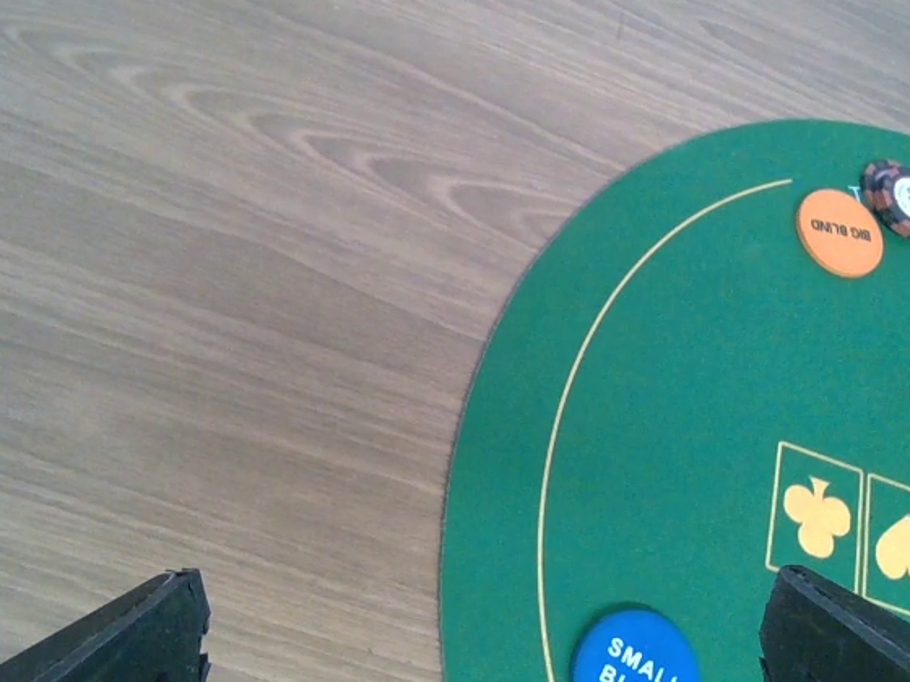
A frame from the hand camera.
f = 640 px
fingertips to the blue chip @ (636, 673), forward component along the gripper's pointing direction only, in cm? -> 8.8 centimeters
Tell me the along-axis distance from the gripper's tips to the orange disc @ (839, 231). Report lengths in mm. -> 249 millimeters
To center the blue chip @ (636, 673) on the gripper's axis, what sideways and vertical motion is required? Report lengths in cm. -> Right 5.6 centimeters; down 11.8 centimeters
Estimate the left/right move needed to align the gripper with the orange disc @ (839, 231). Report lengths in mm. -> Right 181 millimeters
